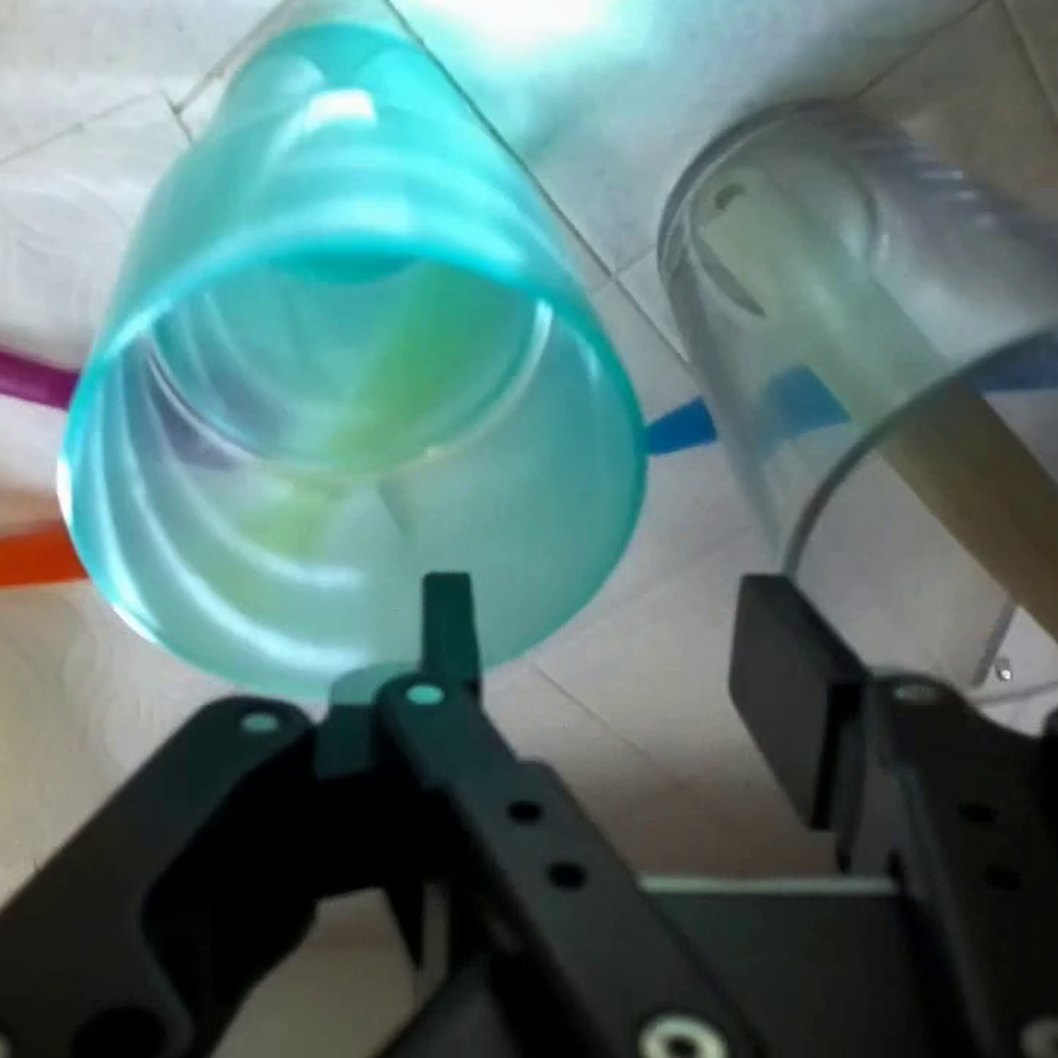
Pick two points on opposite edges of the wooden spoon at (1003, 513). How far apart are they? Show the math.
True size ≈ 2.0 cm
Edges: (965, 549), (1047, 474)
Size in the image = √((1047 − 965)² + (549 − 474)²) = 111 px
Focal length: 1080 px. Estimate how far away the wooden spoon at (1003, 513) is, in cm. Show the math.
Distance from the camera = focal length × true size / size in the image = 1080 × 2.0 / 111 = 19.5 cm
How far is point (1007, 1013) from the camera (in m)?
0.072
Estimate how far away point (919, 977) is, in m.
0.086
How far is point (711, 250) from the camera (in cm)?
24.9
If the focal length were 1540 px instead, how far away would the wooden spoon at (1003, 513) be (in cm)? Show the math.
Distance from the camera = focal length × true size / size in the image = 1540 × 2.0 / 111 = 27.7 cm
